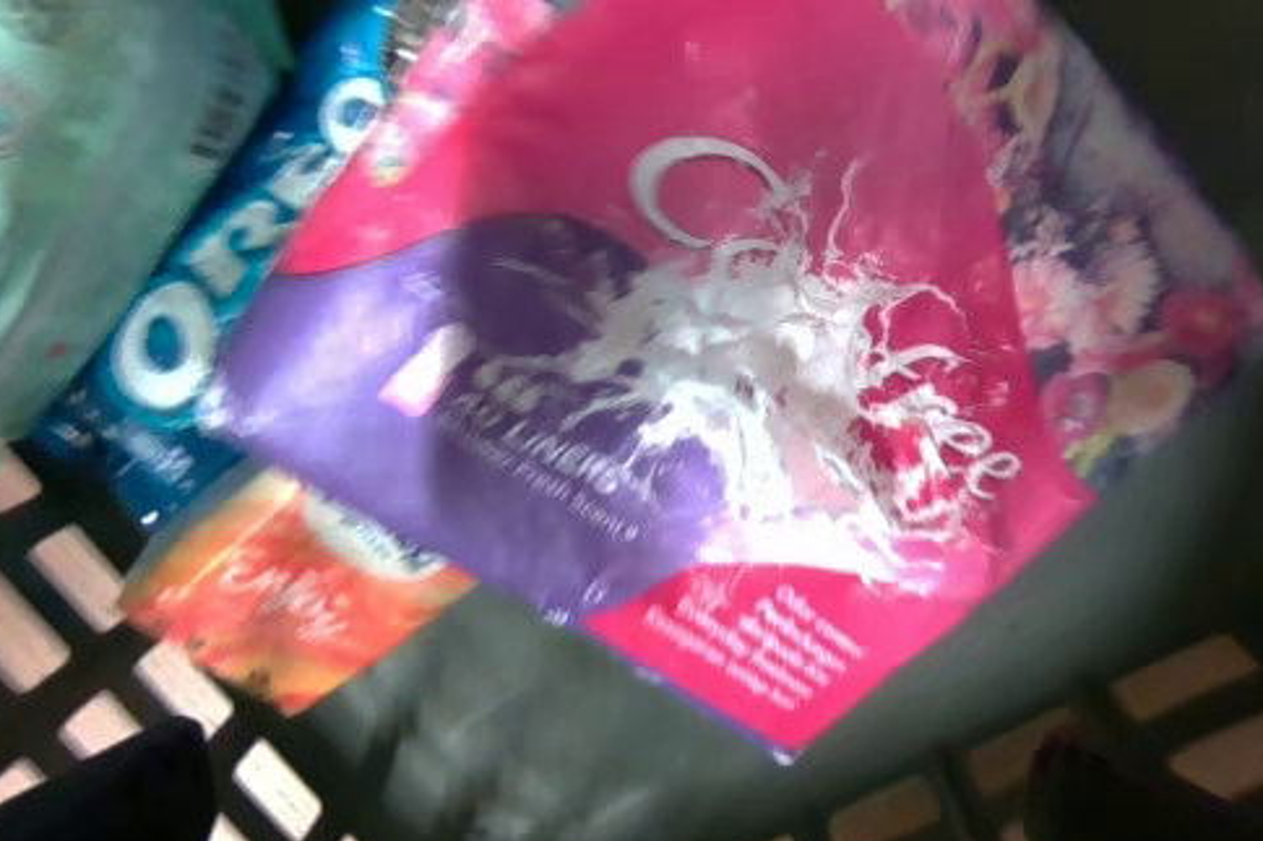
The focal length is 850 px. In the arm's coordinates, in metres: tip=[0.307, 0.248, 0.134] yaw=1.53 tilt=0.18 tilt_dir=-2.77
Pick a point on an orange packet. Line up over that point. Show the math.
Orange packet: at (285, 589)
Going straight down, the gripper lands at: (629, 589)
Gap right in the image ≈ -0.076 m
Gap up in the image ≈ -0.020 m
Image right, in the arm's axes = (cos(yaw), sin(yaw)) = (cos(1.53), sin(1.53)) = (0.041, 0.999)
Image up, in the arm's axes = (-sin(yaw), cos(yaw)) = (-0.999, 0.041)
Move = gap right × image right + gap up × image up = -0.076 × (0.041, 0.999) + (-0.020) × (-0.999, 0.041) = (0.017, -0.077) m
Goal = tip + move = (0.307, 0.248) + (0.017, -0.077) = (0.324, 0.171) m
Length of the move = √(0.017² + (-0.077)²) = 0.079 m
Lined up before the move (within 0.02 m)? 0.079 ≥ 0.02, so no
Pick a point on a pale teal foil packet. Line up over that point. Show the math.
Pale teal foil packet: at (14, 131)
Going straight down, the gripper lands at: (629, 589)
Gap right in the image ≈ -0.088 m
Gap up in the image ≈ 0.070 m
Image right, in the arm's axes = (cos(yaw), sin(yaw)) = (cos(1.53), sin(1.53)) = (0.041, 0.999)
Image up, in the arm's axes = (-sin(yaw), cos(yaw)) = (-0.999, 0.041)
Move = gap right × image right + gap up × image up = -0.088 × (0.041, 0.999) + 0.070 × (-0.999, 0.041) = (-0.074, -0.085) m
Goal = tip + move = (0.307, 0.248) + (-0.074, -0.085) = (0.233, 0.163) m
Length of the move = √((-0.074)² + (-0.085)²) = 0.113 m
Lined up before the move (within 0.02 m)? 0.113 ≥ 0.02, so no
